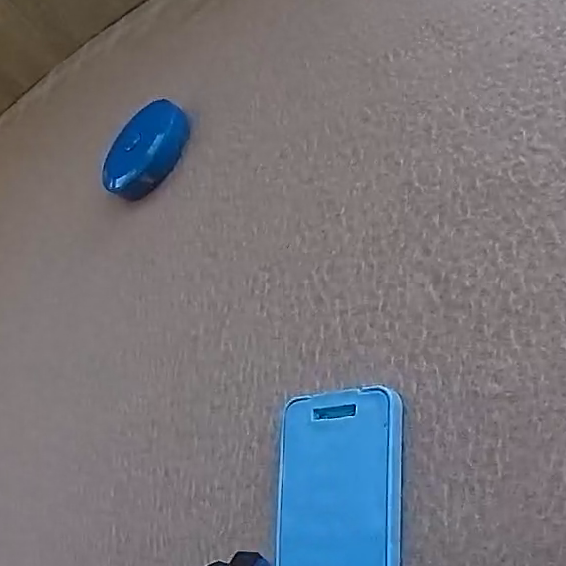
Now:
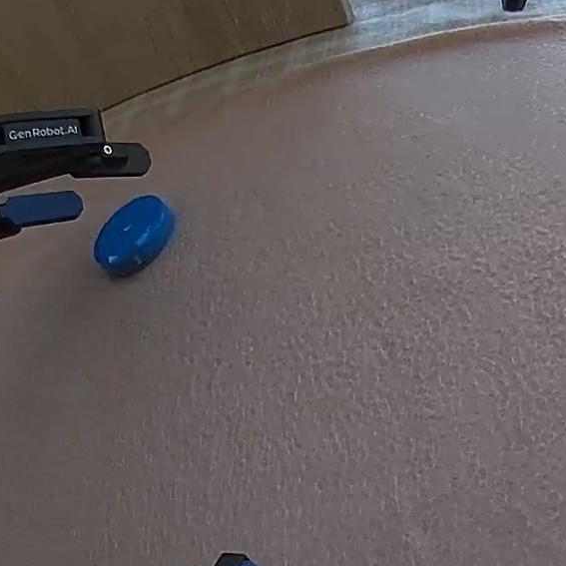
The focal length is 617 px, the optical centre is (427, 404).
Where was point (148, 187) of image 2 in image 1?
[161, 88]
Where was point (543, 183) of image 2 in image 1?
out of view
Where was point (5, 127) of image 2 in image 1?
moved
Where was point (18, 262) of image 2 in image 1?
[42, 192]
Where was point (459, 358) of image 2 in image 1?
[541, 305]
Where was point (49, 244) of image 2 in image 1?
[70, 168]
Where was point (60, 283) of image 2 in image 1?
[77, 213]
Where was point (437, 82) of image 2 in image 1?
out of view
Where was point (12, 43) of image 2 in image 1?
out of view
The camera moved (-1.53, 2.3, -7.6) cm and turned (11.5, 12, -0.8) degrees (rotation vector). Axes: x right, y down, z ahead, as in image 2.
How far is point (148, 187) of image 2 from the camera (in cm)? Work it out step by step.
Match in image 1: (161, 88)
Lens distortion: too large to triangulate
Estimated depth: about 33.7 cm
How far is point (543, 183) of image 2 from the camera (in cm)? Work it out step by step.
Match in image 1: out of view, so can't triangulate
Estimated depth: about 25.2 cm
